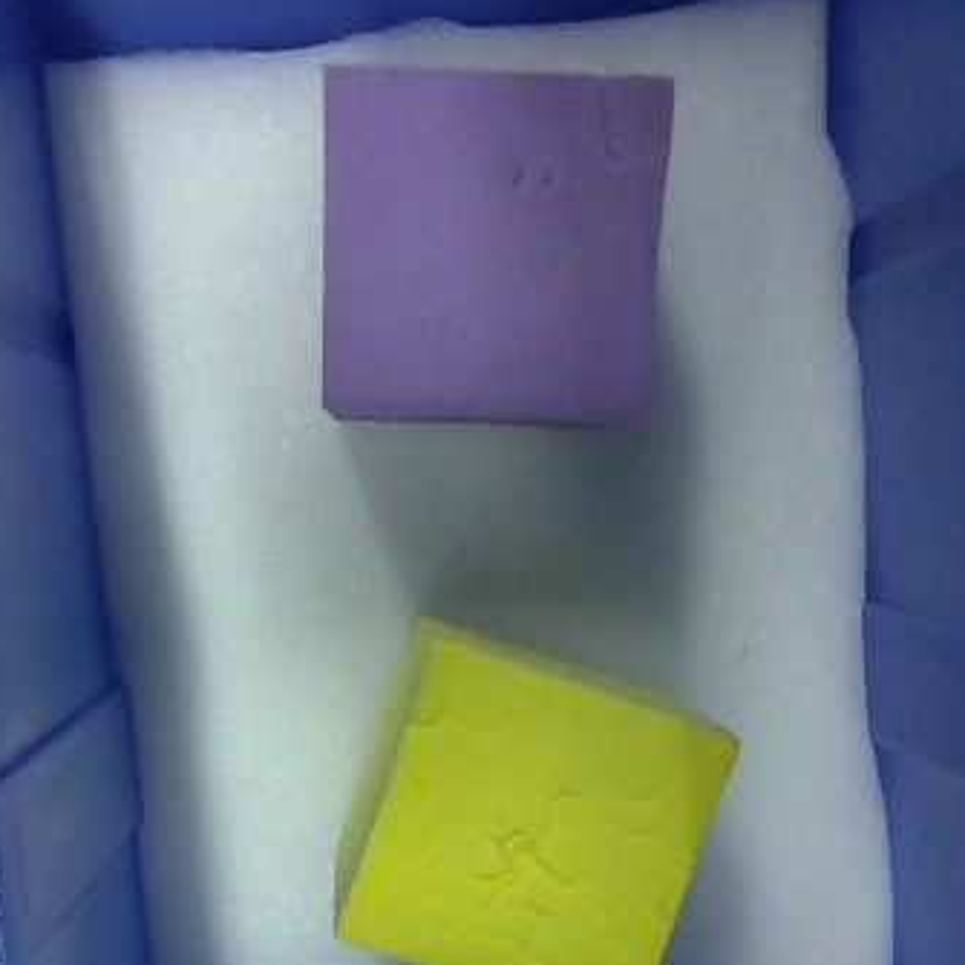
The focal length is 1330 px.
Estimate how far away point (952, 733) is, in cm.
26.0
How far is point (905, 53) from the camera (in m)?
0.253
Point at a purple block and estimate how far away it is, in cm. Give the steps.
Location: (496, 200)
Edge pixels: (493, 418), (500, 73)
Span in the image = √((500 − 493)² + (418 − 73)²) = 345 px
Actual span ≈ 5.8 cm
Depth = focal length × actual span ÷ span in the image = 1330 × 5.8 ÷ 345 = 22.4 cm
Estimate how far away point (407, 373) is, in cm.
23.1
